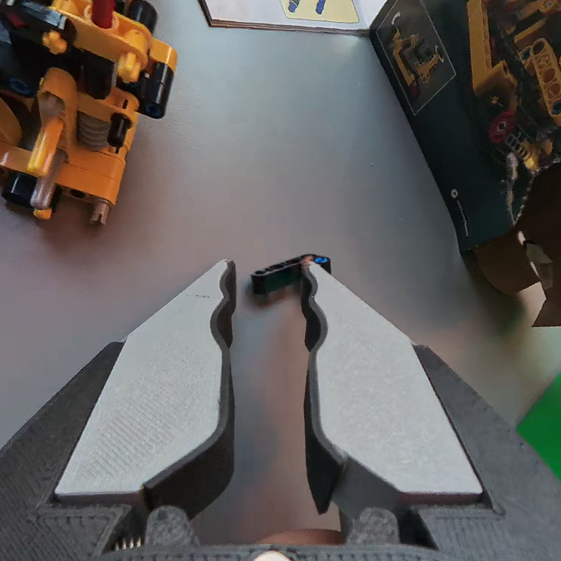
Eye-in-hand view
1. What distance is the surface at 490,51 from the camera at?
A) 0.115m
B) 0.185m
B)
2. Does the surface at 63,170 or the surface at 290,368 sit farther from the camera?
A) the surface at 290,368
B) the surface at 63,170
A)
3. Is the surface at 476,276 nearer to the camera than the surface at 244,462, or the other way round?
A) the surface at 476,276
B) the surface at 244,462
B)
